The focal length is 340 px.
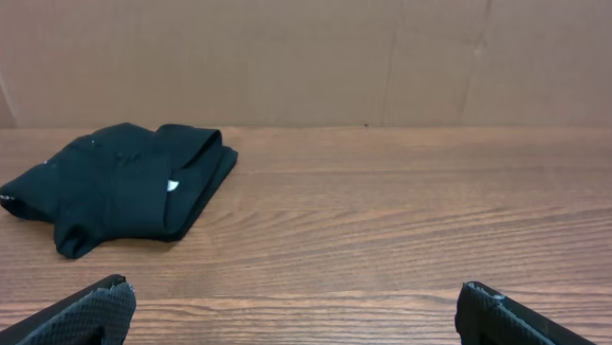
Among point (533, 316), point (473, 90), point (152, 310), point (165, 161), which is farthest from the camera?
point (473, 90)

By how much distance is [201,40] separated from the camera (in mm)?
551

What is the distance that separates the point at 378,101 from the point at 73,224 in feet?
1.613

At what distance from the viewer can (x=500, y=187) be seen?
46.3cm

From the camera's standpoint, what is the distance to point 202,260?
12.97 inches

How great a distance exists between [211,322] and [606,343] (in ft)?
1.012

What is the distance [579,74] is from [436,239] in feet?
1.619

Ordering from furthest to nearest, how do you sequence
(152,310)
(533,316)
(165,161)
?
(165,161) > (152,310) > (533,316)

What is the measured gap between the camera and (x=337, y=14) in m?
0.542

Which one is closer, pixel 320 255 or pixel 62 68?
pixel 320 255

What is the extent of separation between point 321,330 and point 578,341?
230 millimetres

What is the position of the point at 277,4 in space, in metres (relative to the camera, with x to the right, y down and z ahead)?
(-0.045, -0.260, 0.531)

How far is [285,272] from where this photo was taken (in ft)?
1.054

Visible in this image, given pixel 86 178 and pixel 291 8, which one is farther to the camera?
pixel 291 8

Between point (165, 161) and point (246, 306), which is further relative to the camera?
point (165, 161)

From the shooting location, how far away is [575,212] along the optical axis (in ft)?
1.380

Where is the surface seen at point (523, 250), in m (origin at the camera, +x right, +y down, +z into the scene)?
(0.225, 0.080, 0.358)

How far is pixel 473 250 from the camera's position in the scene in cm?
35.7

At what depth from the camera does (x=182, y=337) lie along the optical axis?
260 mm

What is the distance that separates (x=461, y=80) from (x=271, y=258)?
1.567 feet

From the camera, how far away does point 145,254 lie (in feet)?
1.095

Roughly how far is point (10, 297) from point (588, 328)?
0.482m

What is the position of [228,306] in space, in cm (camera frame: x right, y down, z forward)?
(-6.5, 11.3, 28.6)
